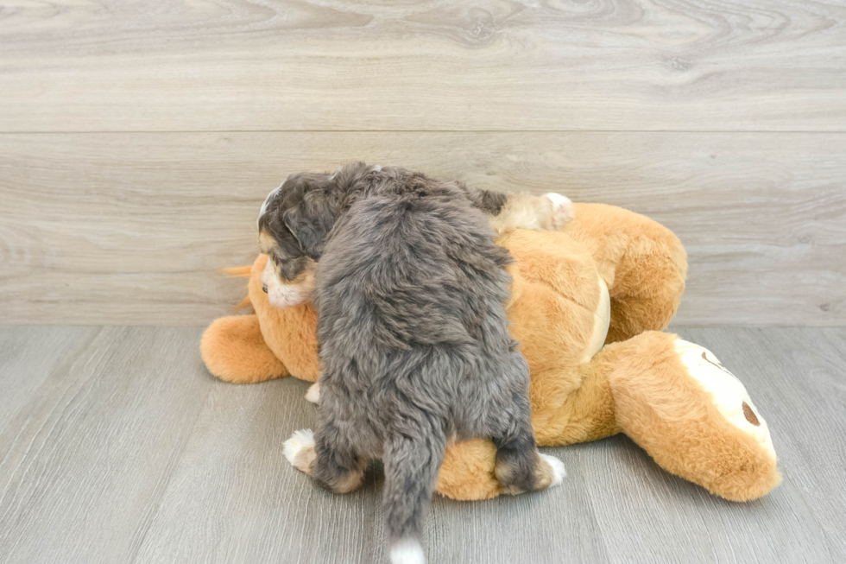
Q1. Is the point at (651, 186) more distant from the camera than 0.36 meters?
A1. yes

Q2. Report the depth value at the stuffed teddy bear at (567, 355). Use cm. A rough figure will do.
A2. 64

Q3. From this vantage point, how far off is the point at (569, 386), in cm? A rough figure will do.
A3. 65

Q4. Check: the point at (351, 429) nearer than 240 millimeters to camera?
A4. no

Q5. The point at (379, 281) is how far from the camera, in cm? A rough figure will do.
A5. 56

